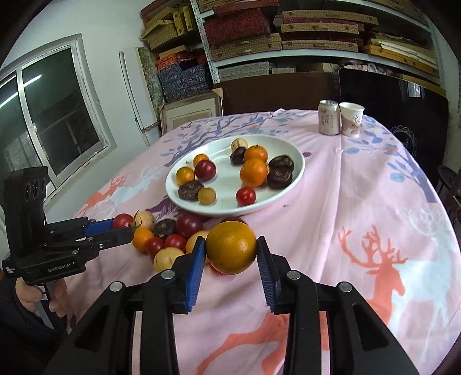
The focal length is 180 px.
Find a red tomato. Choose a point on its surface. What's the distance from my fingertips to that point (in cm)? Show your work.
Where the fingertips would meet: at (233, 245), depth ≈ 12.9 cm
Red tomato: at (245, 196), depth ≈ 24.7 cm
Forward = object depth − fingertip depth = 24.7 − 12.9 = 11.8 cm
Right of the fingertips ≈ 1.8 cm
Down from the fingertips ≈ -3.8 cm
Straight-line distance = √(forward² + right² + down²) = √(11.8² + 1.8² + (-3.8)²) = 12.5 cm
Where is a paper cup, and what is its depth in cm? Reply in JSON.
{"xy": [351, 111], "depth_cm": 33.5}
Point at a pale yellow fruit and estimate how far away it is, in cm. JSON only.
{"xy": [164, 261], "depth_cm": 18.3}
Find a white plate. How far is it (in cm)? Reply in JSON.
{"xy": [226, 183], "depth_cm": 32.7}
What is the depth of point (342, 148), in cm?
34.5
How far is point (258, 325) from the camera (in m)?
0.137
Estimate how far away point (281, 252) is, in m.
0.199
